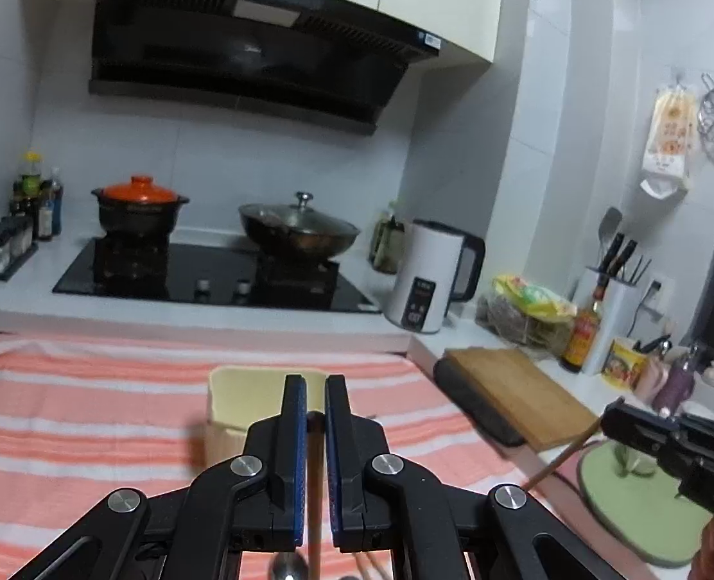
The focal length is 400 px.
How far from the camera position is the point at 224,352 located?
705 mm

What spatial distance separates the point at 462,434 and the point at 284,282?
589 mm

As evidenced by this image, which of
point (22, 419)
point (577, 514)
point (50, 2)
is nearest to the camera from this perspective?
point (22, 419)

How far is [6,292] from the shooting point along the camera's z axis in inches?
22.37

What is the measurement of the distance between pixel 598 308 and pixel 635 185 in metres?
0.413

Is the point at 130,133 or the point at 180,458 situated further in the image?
the point at 130,133

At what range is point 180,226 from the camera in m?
1.172

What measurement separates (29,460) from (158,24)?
99.7 centimetres

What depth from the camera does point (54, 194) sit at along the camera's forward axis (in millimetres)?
883

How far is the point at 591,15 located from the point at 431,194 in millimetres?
823

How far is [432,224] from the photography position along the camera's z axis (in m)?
0.899

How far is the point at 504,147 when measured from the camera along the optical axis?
0.963 meters

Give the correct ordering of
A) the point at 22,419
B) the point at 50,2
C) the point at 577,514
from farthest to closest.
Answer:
the point at 50,2 > the point at 577,514 > the point at 22,419

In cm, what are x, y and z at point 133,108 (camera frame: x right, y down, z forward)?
(-65.8, -55.3, 96.7)

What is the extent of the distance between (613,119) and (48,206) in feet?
5.287

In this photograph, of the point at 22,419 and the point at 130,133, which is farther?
the point at 130,133

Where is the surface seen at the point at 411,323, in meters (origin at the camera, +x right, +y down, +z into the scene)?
(0.128, 0.078, 0.913)

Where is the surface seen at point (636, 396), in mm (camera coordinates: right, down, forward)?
(740, 275, 821)

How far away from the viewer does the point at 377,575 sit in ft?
1.194

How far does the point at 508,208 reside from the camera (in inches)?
40.32

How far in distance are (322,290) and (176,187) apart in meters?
0.576

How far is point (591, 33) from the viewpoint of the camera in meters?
0.835

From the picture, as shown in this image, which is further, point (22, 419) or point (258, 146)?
point (258, 146)
